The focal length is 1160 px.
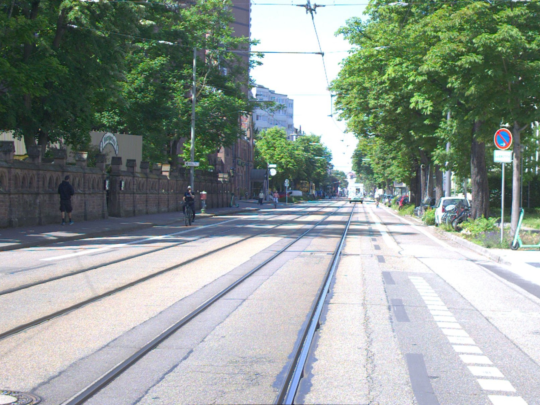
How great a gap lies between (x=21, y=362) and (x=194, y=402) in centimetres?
215

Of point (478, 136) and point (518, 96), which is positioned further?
point (478, 136)

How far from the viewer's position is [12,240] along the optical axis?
2923 centimetres

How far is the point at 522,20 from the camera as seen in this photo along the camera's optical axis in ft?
110

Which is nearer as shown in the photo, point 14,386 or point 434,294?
point 14,386

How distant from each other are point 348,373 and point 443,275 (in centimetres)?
1155

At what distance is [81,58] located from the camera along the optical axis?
5016 centimetres

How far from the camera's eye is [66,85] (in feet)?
178

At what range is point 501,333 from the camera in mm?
12369

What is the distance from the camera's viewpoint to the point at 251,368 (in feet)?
31.8

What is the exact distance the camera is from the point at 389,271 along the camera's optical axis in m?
21.1

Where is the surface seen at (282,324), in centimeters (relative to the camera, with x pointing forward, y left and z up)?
(1260, -14, -132)

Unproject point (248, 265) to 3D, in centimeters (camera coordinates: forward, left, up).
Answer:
(2177, 41, -118)

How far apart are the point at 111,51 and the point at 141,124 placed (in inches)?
797

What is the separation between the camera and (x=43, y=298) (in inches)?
591

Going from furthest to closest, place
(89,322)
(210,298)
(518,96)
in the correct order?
(518,96)
(210,298)
(89,322)

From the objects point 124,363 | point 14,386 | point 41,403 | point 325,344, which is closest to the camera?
point 41,403

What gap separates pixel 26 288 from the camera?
16.3 metres

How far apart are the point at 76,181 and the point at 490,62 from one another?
17860 mm

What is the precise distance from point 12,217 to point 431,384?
3014 cm

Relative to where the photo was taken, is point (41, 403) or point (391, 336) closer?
point (41, 403)

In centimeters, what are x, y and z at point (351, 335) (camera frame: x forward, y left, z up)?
(1182, -83, -136)

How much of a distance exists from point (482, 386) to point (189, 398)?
2.30 meters
